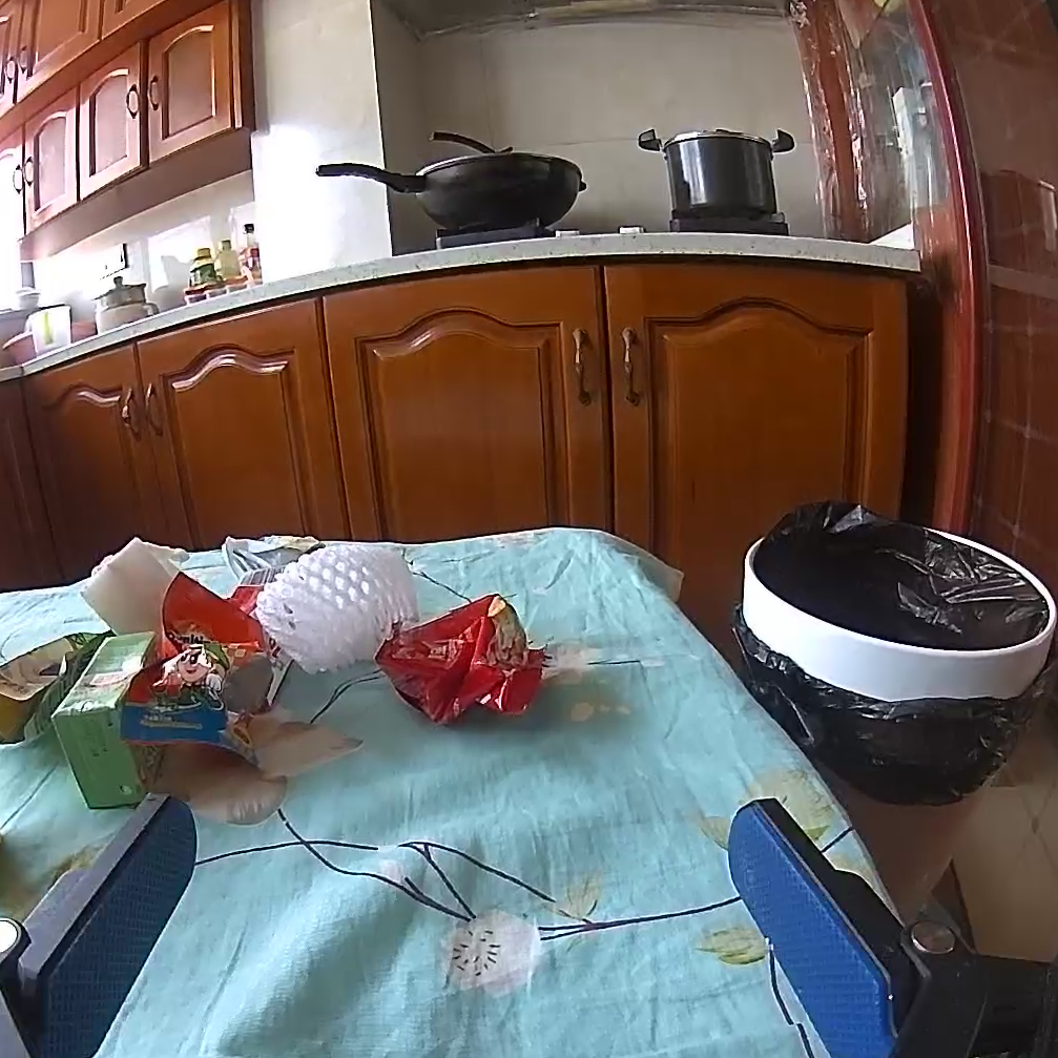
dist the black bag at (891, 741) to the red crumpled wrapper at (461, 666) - 208 mm.
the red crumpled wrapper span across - 63 mm.
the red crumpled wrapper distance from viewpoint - 270 mm.
